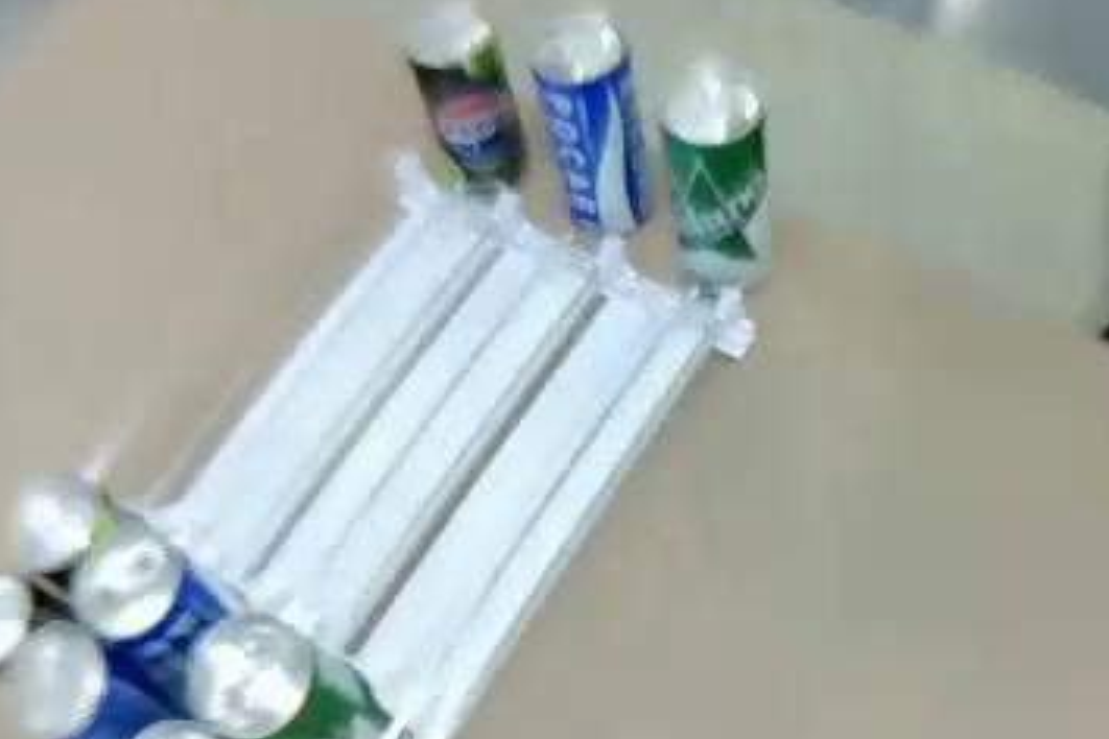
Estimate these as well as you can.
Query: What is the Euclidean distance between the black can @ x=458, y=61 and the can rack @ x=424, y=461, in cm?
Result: 21.9
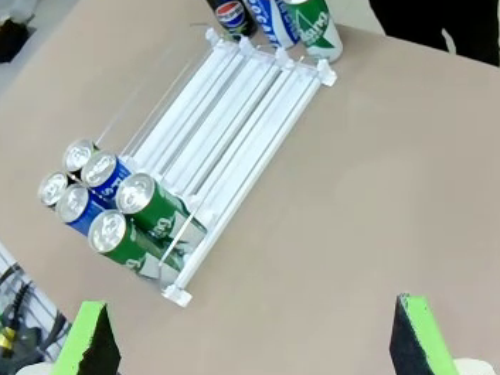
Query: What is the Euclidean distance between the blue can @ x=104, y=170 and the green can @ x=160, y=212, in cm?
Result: 9.4
